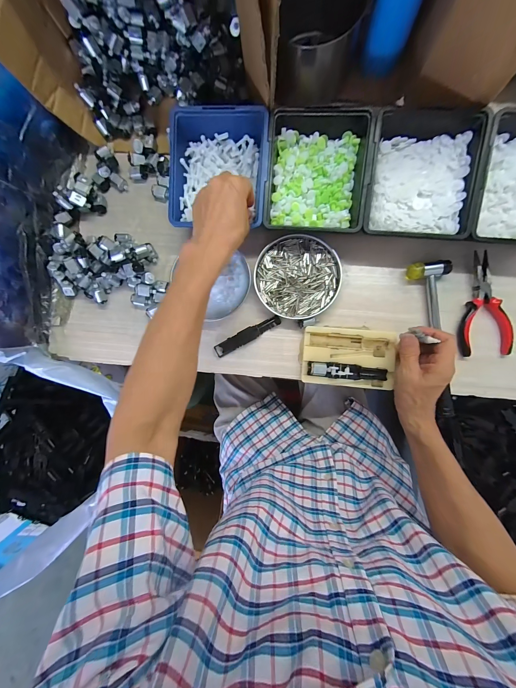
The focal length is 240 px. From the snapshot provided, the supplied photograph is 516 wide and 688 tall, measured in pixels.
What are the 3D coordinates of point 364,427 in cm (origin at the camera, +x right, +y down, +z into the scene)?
(20.4, 15.9, 45.5)

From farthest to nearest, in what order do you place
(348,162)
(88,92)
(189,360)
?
(88,92) > (348,162) > (189,360)

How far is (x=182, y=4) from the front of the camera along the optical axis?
34.6 cm

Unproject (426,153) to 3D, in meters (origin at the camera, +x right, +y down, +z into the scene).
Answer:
(0.245, -0.277, 0.346)

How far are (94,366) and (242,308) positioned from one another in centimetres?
31.7

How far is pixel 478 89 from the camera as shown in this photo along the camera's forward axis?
298 millimetres

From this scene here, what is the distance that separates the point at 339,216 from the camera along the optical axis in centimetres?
36.4

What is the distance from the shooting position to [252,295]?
1.324ft

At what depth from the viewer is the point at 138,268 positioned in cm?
38.2

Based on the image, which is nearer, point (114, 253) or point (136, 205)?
point (114, 253)

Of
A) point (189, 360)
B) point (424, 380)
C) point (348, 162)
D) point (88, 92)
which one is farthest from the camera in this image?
point (88, 92)

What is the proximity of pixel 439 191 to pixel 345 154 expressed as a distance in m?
0.145

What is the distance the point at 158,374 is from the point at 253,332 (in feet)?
0.635

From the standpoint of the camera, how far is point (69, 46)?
0.369 metres

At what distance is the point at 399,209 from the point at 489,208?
0.129 meters

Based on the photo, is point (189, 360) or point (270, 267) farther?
point (270, 267)

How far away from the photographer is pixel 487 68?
275 millimetres

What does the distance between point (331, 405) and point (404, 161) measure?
414mm

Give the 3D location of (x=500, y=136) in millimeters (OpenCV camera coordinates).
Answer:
(341, -291, 334)

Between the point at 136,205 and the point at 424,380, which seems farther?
the point at 136,205

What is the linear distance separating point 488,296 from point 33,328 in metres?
0.737

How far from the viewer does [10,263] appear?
0.372m

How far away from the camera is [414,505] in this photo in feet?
1.320
